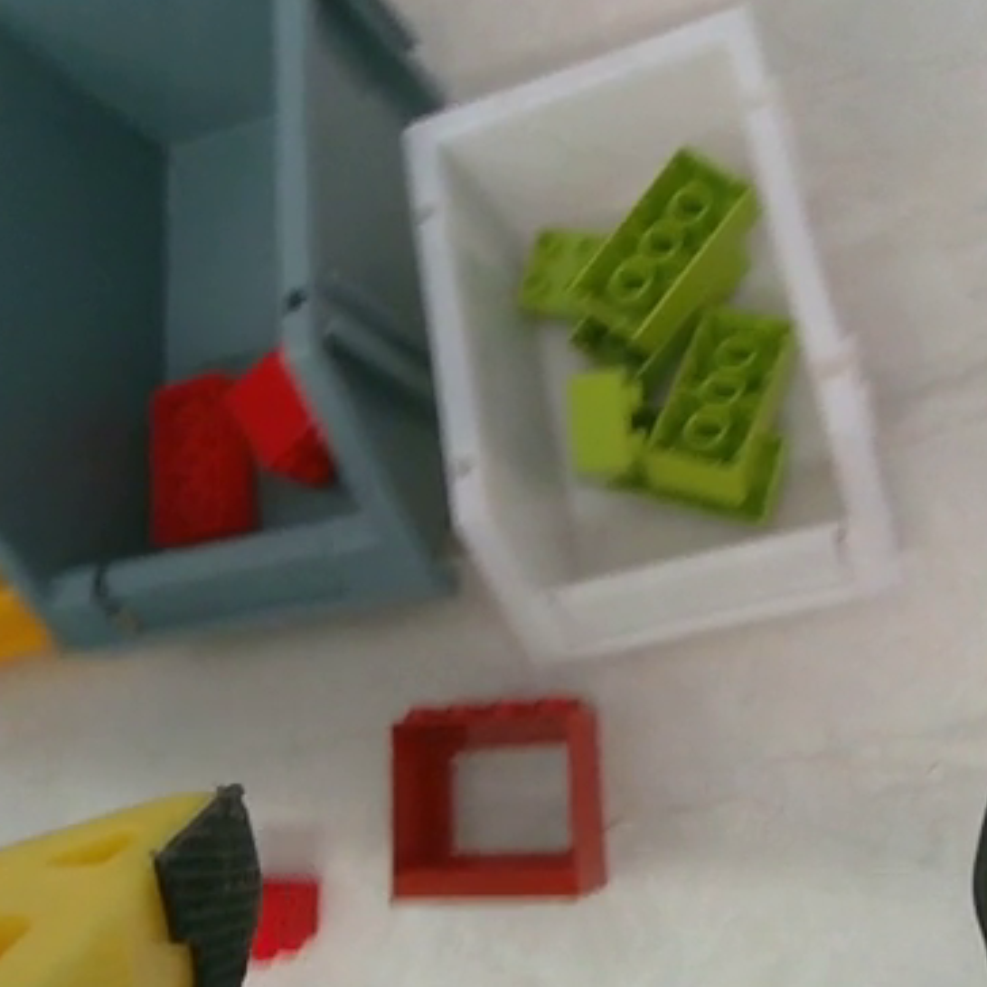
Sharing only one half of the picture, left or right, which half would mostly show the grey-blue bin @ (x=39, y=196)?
Left
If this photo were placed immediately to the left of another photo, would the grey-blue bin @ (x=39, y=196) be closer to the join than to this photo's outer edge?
No
